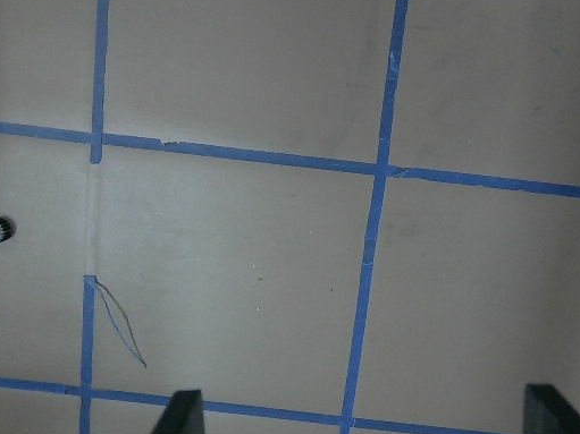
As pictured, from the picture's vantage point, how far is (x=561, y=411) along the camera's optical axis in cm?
12.4

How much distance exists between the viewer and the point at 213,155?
0.458 metres

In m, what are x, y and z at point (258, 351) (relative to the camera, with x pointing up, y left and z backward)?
(-0.124, 0.029, -0.491)

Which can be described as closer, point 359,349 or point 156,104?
point 156,104

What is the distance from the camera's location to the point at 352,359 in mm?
486

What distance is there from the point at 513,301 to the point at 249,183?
0.848ft

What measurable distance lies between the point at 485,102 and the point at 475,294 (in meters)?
0.168

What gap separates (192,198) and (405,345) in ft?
0.764

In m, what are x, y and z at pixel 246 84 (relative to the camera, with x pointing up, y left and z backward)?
(0.111, 0.036, -0.444)

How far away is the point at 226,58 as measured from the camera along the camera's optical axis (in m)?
0.441

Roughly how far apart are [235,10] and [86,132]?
0.163 metres

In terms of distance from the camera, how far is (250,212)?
1.527ft

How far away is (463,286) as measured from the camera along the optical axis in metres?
0.464

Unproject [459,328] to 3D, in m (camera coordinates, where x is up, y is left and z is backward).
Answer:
(-0.101, -0.153, -0.472)

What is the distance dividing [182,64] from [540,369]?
16.50 inches

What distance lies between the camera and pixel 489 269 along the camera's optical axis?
460mm

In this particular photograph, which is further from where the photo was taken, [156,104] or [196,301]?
[196,301]

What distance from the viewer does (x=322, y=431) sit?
50.2 cm

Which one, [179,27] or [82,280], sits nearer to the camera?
[179,27]

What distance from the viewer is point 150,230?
475mm

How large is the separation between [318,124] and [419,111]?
8.6 centimetres
